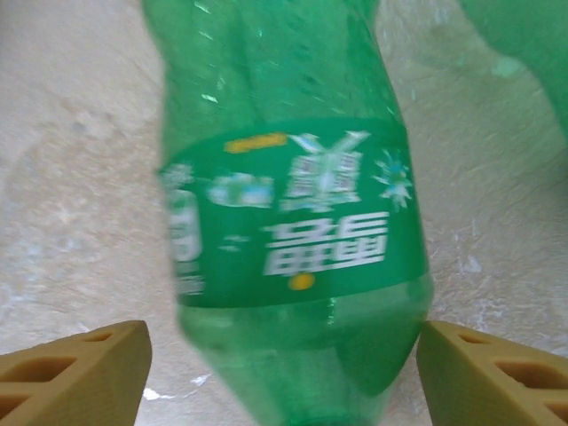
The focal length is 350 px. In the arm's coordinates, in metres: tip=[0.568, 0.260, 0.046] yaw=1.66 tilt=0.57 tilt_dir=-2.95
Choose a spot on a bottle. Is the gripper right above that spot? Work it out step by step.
Bottle: pixel (300, 259)
Going straight down, the gripper lands at: (284, 336)
Offset right in the picture ≈ 0.004 m
Offset up in the picture ≈ 0.022 m
Picture right, in the arm's axes = (cos(yaw), sin(yaw)) = (cos(1.66), sin(1.66)) = (-0.089, 0.996)
Picture up, in the arm's axes = (-sin(yaw), cos(yaw)) = (-0.996, -0.089)
Move = offset right * picture right + offset up * picture up = 0.004 * (-0.089, 0.996) + 0.022 * (-0.996, -0.089) = (-0.022, 0.002) m
Goal = tip + move = (0.568, 0.260) + (-0.022, 0.002) = (0.546, 0.262) m
Length of the move = sqrt((-0.022)^2 + 0.002^2) = 0.022 m
Lined up (within 0.02 m)? 0.022 >= 0.02, so no
